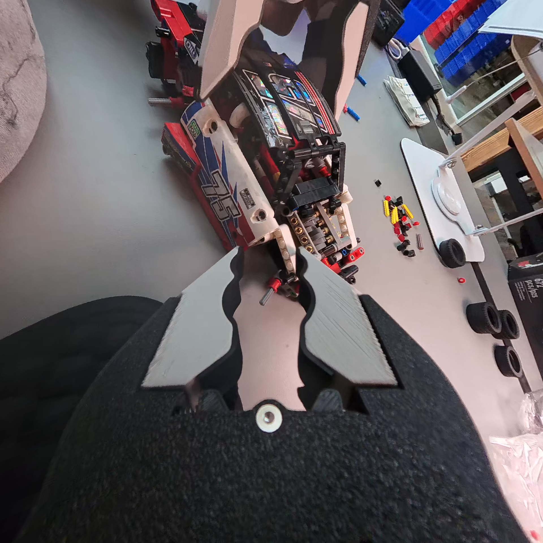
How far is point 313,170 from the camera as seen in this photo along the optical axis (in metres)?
0.172

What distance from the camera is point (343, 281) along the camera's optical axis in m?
0.103

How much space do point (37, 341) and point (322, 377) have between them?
120 millimetres

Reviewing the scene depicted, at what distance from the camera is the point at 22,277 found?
0.378 ft

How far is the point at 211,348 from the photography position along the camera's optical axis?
72 mm

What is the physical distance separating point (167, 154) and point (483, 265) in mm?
523

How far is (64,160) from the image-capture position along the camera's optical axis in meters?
0.139

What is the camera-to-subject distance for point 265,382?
0.160 metres

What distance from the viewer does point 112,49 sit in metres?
0.177

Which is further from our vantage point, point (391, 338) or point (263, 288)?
point (263, 288)

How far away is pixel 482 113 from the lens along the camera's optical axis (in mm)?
3687

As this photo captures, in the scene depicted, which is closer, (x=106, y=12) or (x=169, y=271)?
(x=169, y=271)

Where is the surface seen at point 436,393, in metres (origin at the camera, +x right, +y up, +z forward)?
(0.044, -0.032, 0.061)

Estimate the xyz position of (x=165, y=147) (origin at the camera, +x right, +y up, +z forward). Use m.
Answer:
(-0.076, 0.089, 0.163)

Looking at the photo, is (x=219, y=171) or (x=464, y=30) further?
(x=464, y=30)

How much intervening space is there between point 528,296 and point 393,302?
1.206 feet

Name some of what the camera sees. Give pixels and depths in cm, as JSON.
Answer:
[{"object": "black box", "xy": [526, 282], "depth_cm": 42.0}, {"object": "white beam", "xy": [286, 252], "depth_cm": 15.4}]

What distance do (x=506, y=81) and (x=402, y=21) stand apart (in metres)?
5.486
